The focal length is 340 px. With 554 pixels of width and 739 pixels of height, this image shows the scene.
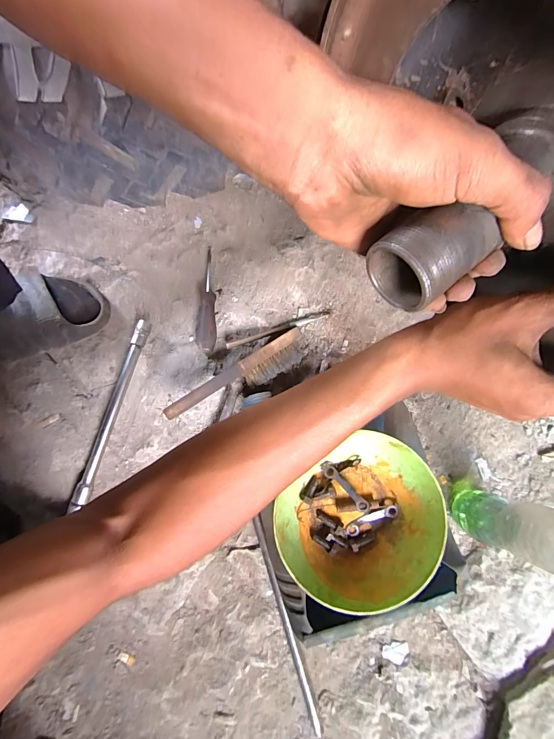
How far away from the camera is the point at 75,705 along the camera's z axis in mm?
434

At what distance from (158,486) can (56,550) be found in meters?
0.067

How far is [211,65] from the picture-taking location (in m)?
0.149

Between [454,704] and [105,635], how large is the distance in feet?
1.565

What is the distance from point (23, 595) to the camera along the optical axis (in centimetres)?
16.8

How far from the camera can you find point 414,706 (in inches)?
17.57

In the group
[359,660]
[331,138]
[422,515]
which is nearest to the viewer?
[331,138]

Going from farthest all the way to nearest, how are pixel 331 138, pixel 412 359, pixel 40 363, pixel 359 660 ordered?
pixel 40 363 > pixel 359 660 > pixel 412 359 > pixel 331 138

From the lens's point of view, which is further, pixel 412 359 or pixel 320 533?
pixel 320 533

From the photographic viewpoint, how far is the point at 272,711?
0.453 m

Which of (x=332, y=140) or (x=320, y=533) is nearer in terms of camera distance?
(x=332, y=140)

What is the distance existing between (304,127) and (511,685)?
659 millimetres

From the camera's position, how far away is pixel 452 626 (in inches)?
18.32

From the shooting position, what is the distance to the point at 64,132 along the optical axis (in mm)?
422

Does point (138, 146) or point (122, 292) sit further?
point (122, 292)

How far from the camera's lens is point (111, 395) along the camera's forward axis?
52.7 centimetres

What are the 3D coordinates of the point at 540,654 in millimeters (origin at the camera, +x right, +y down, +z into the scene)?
(354, 383, 458)

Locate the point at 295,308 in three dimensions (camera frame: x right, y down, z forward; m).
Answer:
(0.032, -0.103, 0.571)

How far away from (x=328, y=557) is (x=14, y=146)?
671mm

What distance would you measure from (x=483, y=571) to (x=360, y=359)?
1.424 feet

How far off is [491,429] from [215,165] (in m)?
0.580

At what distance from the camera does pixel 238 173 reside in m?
0.623

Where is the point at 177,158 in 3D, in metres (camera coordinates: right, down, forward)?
(-0.138, -0.294, 0.473)
